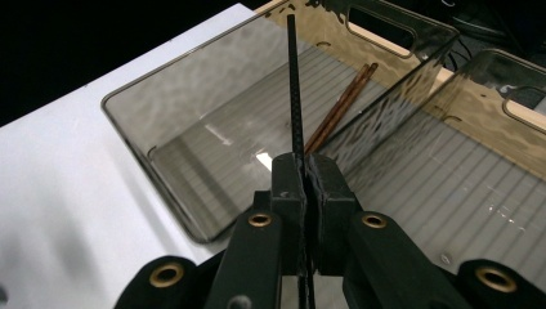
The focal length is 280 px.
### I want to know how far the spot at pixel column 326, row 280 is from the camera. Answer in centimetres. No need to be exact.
20 centimetres

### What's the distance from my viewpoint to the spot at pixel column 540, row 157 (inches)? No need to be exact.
9 inches

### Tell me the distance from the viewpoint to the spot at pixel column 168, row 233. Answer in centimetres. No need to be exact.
24 centimetres

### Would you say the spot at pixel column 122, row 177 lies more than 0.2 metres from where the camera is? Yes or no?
Yes

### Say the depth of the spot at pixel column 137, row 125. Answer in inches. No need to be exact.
10 inches

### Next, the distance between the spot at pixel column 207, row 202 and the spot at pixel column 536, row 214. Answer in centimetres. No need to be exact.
26 centimetres

